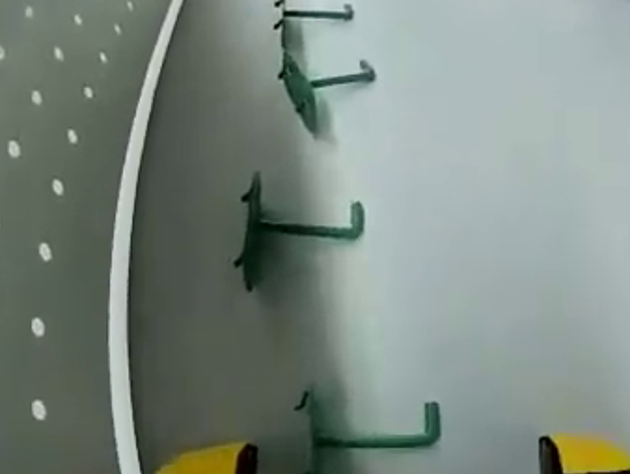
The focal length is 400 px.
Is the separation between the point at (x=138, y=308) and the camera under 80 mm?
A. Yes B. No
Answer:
B. No
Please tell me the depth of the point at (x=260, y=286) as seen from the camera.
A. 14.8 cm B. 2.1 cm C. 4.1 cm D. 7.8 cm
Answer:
A. 14.8 cm
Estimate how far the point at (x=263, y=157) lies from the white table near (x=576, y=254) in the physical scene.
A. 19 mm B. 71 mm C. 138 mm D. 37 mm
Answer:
C. 138 mm
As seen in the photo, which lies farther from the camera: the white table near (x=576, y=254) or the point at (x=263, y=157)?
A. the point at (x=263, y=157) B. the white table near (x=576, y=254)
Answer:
A. the point at (x=263, y=157)
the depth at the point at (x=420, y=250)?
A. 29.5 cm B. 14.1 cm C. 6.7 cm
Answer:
B. 14.1 cm
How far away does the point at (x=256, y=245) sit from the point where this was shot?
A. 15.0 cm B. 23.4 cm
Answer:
A. 15.0 cm
